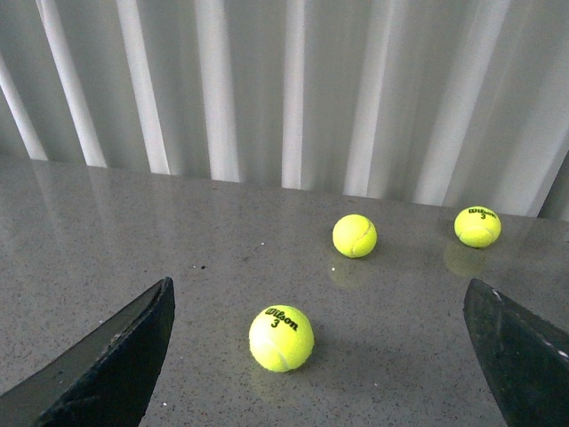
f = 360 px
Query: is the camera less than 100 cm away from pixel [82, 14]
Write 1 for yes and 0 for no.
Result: 1
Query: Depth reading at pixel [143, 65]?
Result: 66.5 cm
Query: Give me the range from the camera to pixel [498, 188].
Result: 68.7 cm
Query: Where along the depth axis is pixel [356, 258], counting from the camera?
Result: 55.7 cm
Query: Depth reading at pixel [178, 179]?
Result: 78.2 cm
